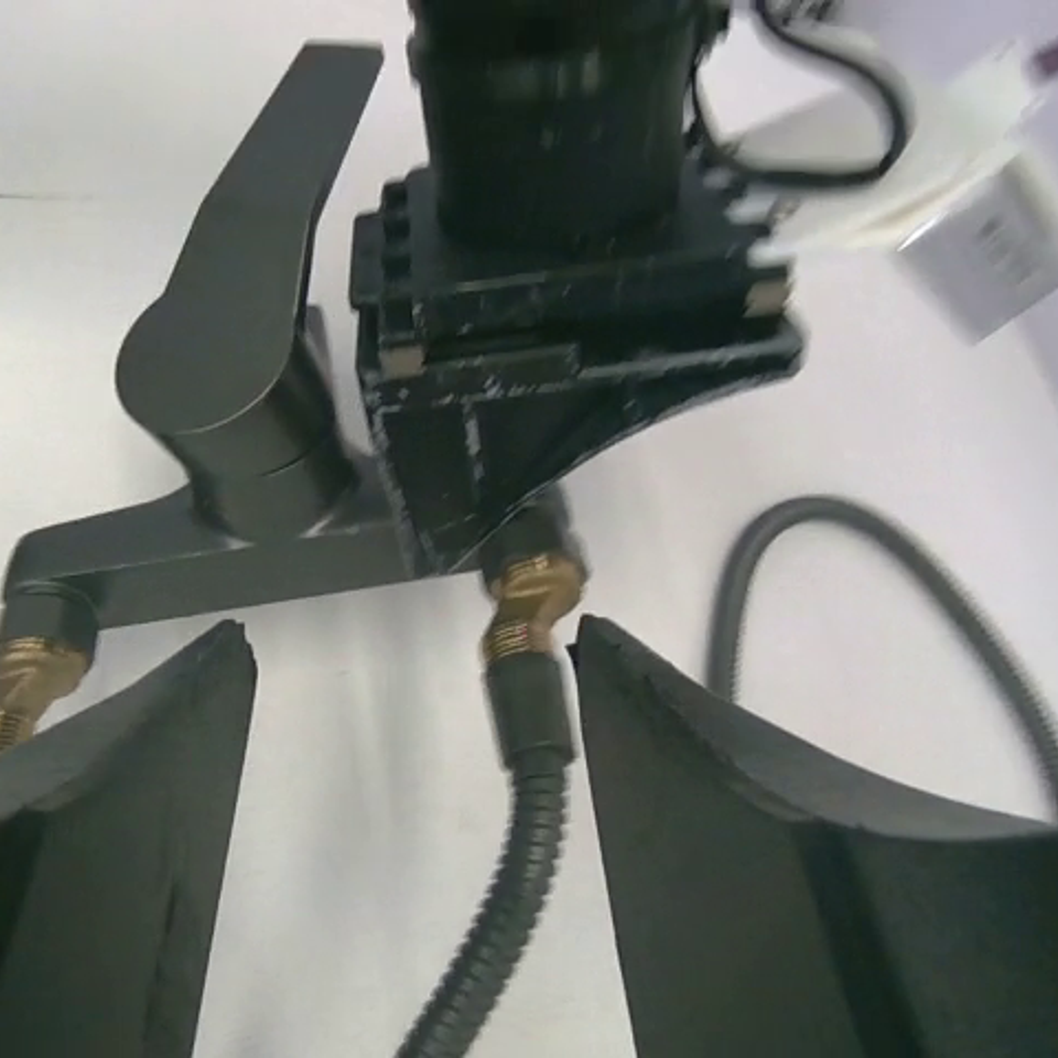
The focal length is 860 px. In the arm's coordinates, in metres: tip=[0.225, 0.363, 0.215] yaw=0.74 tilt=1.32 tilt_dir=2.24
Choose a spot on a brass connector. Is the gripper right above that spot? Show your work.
Brass connector: at (31, 671)
Going straight down, the gripper lands at: (269, 796)
Offset right in the image ≈ -0.080 m
Offset up in the image ≈ 0.021 m
Image right, in the arm's axes = (cos(yaw), sin(yaw)) = (cos(0.74), sin(0.74)) = (0.738, 0.674)
Image up, in the arm's axes = (-sin(yaw), cos(yaw)) = (-0.674, 0.738)
Move = offset right · image right + offset up · image up = -0.080 · (0.738, 0.674) + 0.021 · (-0.674, 0.738) = (-0.073, -0.038) m
New position = tip + move = (0.225, 0.363) + (-0.073, -0.038) = (0.152, 0.325) m
Length of the move = √((-0.073)² + (-0.038)²) = 0.082 m
Lined up (within 0.02 m)? 0.082 ≥ 0.02, so no
